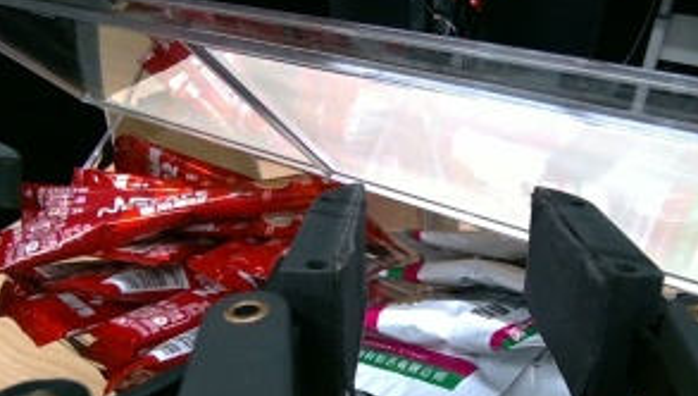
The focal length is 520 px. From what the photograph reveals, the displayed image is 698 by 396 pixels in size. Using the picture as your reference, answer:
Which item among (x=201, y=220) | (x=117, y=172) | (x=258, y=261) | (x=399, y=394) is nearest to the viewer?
(x=399, y=394)

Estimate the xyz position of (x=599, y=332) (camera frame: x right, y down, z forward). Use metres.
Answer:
(0.036, 0.019, 0.070)

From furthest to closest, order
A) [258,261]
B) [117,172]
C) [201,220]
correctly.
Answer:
1. [117,172]
2. [201,220]
3. [258,261]

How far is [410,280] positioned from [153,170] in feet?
0.41

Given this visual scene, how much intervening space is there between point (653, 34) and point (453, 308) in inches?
67.67

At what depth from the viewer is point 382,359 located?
0.547ft

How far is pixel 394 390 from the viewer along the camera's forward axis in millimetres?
151

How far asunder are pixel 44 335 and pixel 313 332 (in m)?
0.14

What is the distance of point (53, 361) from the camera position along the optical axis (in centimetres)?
44.7

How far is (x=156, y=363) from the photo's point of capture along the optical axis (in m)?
0.15

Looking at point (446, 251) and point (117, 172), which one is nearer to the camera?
point (446, 251)

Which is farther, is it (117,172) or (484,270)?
(117,172)

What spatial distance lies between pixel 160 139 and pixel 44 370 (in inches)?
12.11

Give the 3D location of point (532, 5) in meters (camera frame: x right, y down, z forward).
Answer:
(0.557, -0.582, 1.529)

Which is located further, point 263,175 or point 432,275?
point 263,175

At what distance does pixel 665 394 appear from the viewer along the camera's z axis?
63 millimetres

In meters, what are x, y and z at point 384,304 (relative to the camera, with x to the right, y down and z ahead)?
(0.014, 0.040, 0.193)

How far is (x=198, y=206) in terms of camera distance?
0.646 feet

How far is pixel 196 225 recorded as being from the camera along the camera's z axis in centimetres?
20.8

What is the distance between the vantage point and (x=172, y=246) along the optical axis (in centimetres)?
20.0

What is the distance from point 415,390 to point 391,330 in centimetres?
2.4

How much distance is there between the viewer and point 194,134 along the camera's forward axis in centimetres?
22.1
